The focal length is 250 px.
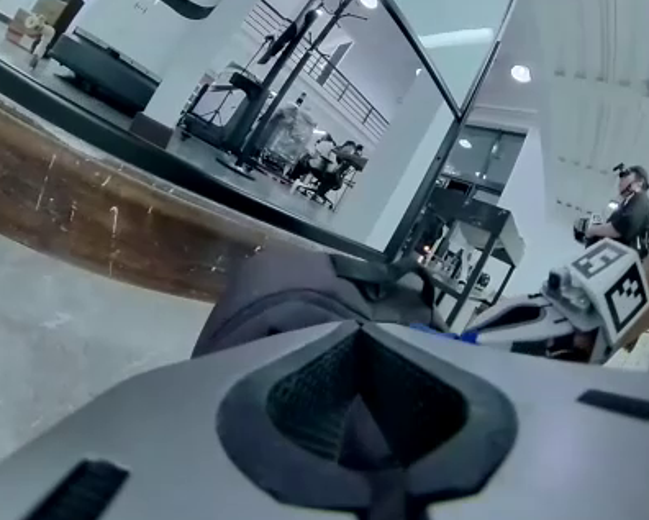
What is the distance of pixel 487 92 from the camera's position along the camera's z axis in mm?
4547

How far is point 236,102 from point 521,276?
6254 millimetres

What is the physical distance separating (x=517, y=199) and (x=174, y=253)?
6.607m

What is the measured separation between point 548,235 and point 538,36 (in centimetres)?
466.8

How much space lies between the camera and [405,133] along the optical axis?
93.0cm

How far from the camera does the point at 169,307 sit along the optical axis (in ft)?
2.288

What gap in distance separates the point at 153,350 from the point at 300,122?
3.171m

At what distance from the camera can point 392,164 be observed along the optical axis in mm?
957

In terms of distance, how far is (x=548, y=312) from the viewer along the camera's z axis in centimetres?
20.1

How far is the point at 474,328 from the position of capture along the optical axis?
0.244 metres

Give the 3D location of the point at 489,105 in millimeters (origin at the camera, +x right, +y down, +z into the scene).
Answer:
(4551, -4106, 5013)

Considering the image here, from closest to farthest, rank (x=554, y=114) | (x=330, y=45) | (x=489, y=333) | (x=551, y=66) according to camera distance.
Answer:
(x=489, y=333), (x=551, y=66), (x=554, y=114), (x=330, y=45)

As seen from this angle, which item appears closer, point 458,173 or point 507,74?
point 507,74

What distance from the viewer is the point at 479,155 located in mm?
5744

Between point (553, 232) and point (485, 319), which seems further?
point (553, 232)

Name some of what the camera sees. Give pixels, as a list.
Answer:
- backpack (267, 305)

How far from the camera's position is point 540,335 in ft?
0.601

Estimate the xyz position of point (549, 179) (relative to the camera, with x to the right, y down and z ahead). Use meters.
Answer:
(4.069, -1.255, 3.232)
